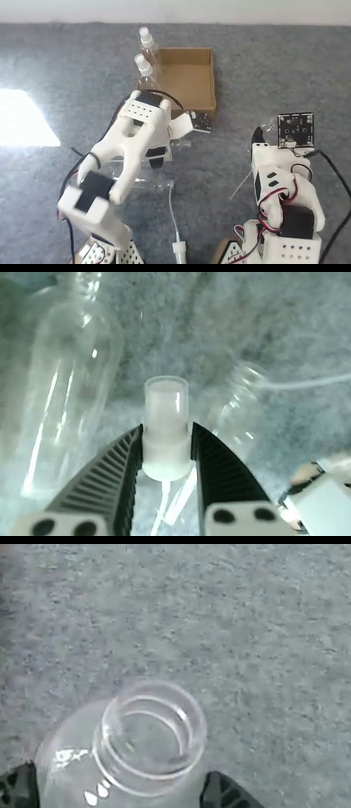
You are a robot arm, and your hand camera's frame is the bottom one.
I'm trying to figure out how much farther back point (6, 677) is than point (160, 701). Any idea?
About 18.3 centimetres further away.
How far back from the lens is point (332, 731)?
I'd estimate 33.8 centimetres.
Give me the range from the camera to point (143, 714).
13.3 centimetres, roughly.
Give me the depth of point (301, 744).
32.9 centimetres, roughly.
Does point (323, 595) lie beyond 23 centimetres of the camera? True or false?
True
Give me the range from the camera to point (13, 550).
Looks like 37.9 centimetres.
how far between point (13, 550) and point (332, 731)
Around 23.4 centimetres, point to point.
